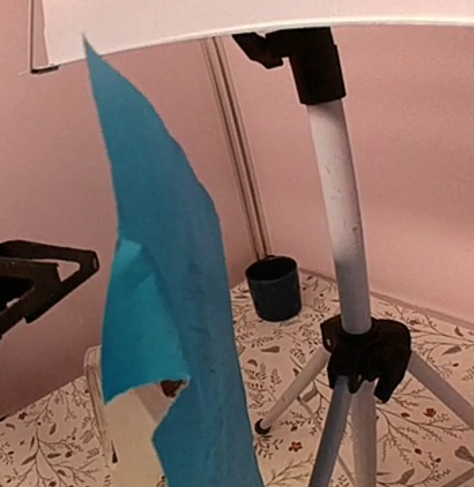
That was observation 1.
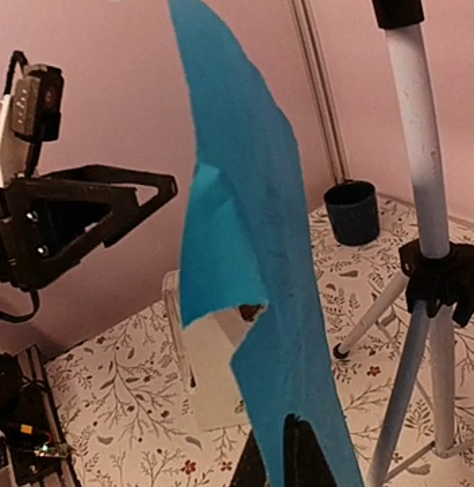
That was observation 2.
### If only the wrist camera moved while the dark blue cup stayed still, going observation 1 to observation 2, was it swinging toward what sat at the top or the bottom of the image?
The bottom.

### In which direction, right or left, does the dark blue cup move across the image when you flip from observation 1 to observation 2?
Right.

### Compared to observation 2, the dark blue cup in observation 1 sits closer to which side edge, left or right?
Left.

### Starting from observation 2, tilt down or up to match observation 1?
Up.

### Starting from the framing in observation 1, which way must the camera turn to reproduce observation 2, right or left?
Left.

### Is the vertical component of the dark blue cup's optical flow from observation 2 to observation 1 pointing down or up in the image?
Down.

